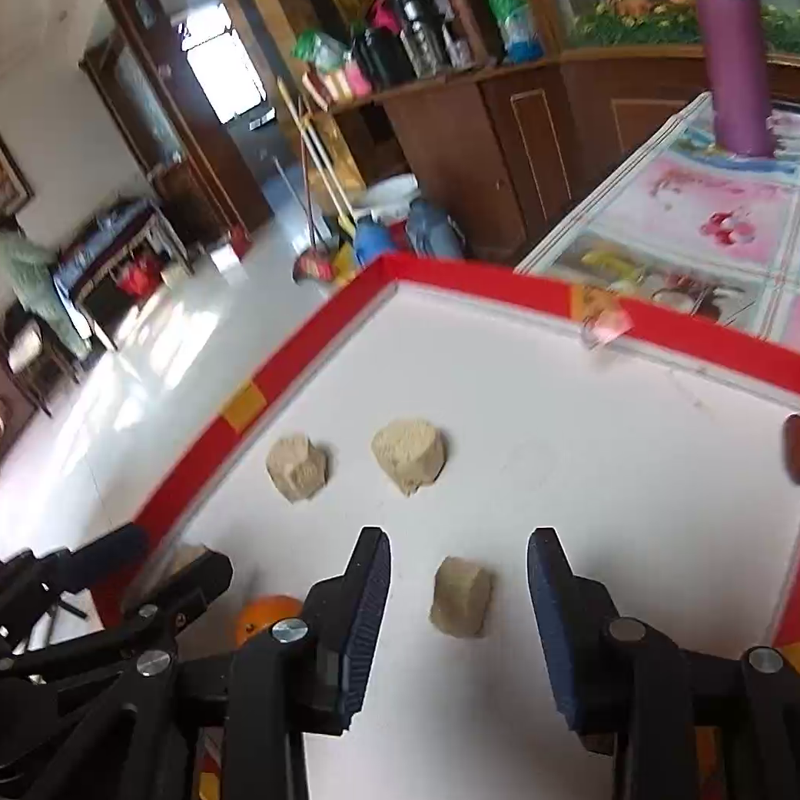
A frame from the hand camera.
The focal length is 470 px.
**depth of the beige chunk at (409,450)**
about 189 mm

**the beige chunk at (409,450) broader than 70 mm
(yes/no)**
no

